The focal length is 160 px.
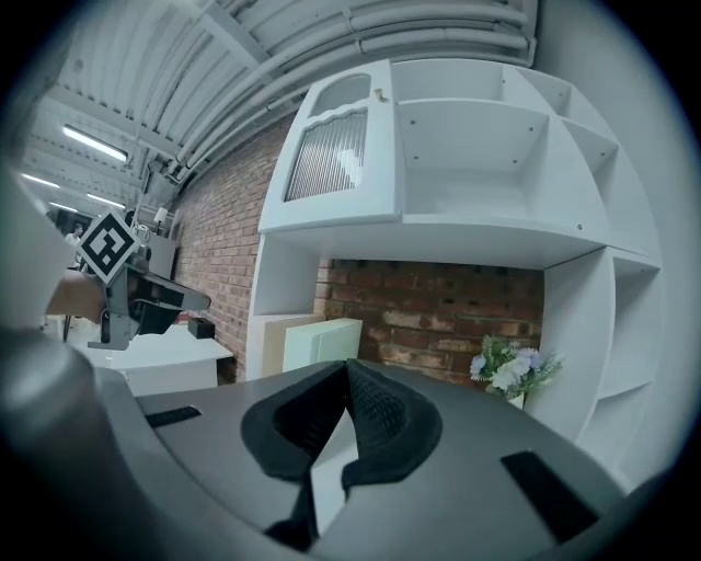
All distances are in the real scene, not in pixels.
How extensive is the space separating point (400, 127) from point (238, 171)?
1.391 meters

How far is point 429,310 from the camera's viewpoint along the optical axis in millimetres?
471

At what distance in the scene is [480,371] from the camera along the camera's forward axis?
0.307 metres

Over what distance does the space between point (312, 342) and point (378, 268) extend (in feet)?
1.202

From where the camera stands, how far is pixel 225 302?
0.871m

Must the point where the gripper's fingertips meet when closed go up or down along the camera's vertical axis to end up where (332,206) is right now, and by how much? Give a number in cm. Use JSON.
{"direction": "up", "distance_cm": 17.3}

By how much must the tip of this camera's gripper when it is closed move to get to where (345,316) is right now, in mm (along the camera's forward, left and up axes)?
(464, 5, -82)

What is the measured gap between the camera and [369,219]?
9.61 inches

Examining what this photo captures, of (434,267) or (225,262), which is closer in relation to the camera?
(434,267)

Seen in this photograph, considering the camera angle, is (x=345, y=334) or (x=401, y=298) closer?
(x=345, y=334)

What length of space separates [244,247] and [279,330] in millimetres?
761

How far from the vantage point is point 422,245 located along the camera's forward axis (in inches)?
12.77

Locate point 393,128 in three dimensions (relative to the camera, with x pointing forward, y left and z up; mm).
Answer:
(243, -84, 279)

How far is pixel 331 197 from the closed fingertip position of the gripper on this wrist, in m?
0.252

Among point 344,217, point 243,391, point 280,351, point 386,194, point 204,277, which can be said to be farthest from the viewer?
point 204,277

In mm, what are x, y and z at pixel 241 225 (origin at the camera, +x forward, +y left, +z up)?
(909, 674, 329)

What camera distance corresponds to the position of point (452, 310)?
0.445m

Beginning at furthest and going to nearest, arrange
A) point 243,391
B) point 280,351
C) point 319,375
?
point 280,351 → point 319,375 → point 243,391

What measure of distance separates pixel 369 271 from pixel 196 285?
143.0 centimetres

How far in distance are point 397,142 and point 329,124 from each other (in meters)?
0.199

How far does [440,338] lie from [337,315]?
1.142 ft

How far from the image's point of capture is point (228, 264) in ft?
2.971

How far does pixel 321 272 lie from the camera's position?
0.631 m

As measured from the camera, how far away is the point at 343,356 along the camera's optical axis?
342mm

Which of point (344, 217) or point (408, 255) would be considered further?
point (408, 255)

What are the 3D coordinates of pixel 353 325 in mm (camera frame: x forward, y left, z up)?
(394, -10, -118)

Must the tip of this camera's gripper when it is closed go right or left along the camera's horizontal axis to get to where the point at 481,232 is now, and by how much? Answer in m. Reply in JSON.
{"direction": "right", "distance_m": 0.215}
